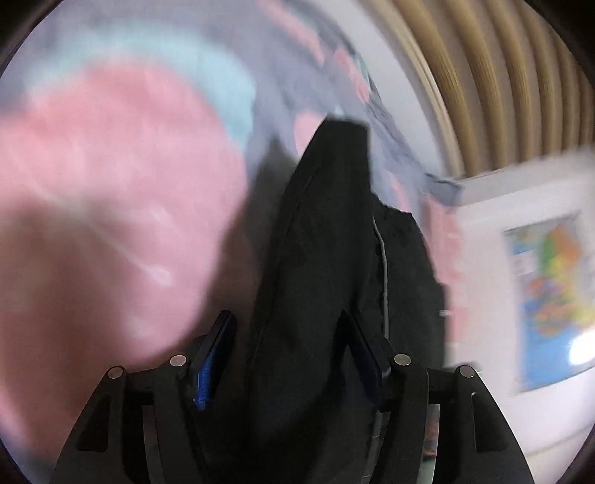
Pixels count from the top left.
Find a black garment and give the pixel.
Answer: (324,261)
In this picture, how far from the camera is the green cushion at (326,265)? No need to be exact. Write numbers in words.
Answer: No green cushion visible.
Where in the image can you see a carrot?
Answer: Can't see any carrot.
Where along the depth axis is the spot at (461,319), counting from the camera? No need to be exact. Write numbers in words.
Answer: Seventy-six centimetres.
